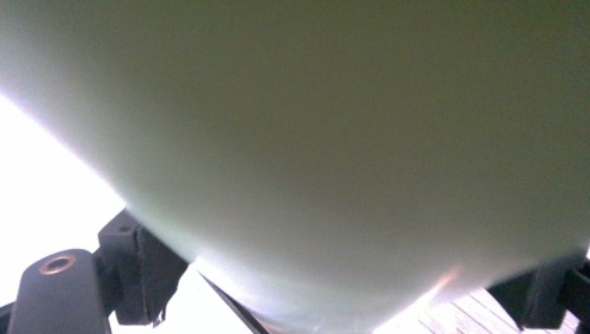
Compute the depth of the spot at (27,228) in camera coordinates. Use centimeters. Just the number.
20.1
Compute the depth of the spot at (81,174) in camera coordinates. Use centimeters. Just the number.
22.4
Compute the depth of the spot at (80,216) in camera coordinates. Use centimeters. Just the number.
20.5
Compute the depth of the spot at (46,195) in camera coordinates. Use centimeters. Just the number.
21.4
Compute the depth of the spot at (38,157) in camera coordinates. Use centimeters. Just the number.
23.3
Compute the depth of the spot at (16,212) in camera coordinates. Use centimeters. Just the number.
20.8
